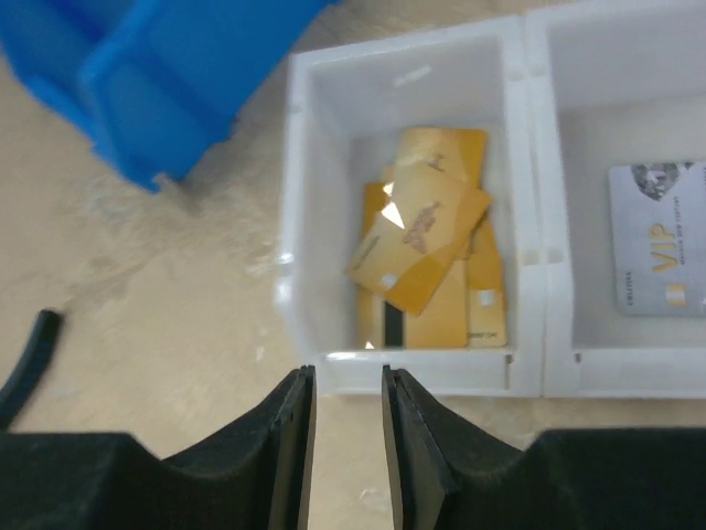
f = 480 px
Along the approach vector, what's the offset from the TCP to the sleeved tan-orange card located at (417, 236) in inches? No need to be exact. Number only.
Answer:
6
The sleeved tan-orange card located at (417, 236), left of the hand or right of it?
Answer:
right
